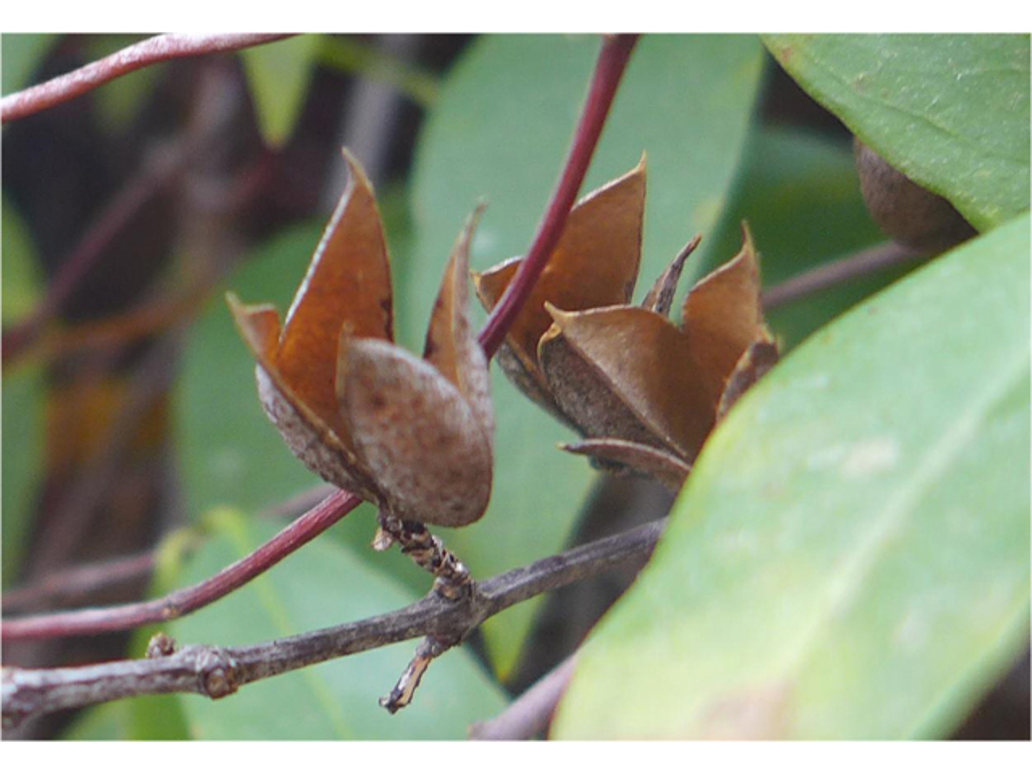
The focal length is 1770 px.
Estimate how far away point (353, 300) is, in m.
0.085
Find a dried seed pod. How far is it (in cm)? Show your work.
Position in the image: (374, 378)
Opposite edges: (345, 152), (445, 523)
Apparent size = √((445 − 345)² + (523 − 152)²) = 384 px
Actual size ≈ 1.8 cm
Distance = focal length × actual size / apparent size = 1770 × 1.8 / 384 = 8.3 cm
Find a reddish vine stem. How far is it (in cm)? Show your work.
Position in the image: (565, 187)
Opposite edges: (491, 355), (629, 36)
Apparent size = √((629 − 491)² + (355 − 36)²) = 348 px
Actual size ≈ 1.7 cm
Distance = focal length × actual size / apparent size = 1770 × 1.7 / 348 = 8.6 cm
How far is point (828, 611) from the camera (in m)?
0.073
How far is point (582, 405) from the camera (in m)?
0.094
